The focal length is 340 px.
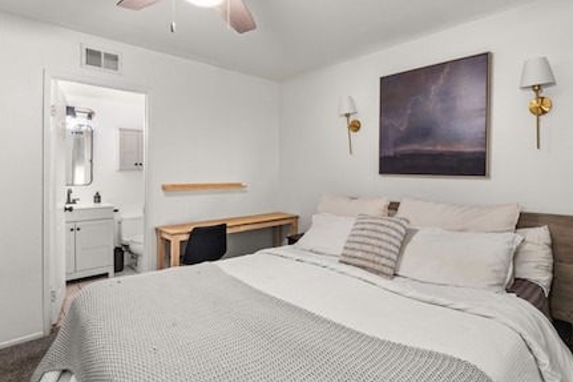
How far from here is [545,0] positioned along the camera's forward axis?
2071 mm

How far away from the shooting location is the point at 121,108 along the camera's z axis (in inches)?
187

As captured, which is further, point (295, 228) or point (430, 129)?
point (295, 228)

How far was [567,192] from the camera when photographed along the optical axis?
204 cm

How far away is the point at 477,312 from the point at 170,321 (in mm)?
1343

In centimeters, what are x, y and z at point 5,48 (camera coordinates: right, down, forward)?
(-202, -104, 252)

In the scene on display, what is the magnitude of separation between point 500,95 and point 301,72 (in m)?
2.16

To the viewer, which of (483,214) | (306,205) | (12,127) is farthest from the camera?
(306,205)

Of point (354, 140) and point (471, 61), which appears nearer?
point (471, 61)

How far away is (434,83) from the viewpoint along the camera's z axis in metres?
2.64

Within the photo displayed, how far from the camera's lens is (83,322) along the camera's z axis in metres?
1.56

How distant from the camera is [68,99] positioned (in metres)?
4.40

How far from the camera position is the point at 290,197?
13.5ft

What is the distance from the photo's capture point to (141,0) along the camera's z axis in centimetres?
178

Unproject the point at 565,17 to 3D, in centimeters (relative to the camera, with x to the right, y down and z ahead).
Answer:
(177, -109, 199)

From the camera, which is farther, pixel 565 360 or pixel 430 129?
pixel 430 129

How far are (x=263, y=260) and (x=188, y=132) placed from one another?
5.83 ft

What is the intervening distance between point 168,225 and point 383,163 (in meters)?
2.16

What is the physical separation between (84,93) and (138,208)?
64.4 inches

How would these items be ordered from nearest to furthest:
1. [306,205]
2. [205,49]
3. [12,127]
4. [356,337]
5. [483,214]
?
[356,337] → [483,214] → [12,127] → [205,49] → [306,205]

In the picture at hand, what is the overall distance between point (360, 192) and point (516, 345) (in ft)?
6.76

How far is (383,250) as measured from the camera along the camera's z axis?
6.97 feet

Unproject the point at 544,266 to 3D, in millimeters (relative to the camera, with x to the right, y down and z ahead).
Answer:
(1551, 450, 1965)
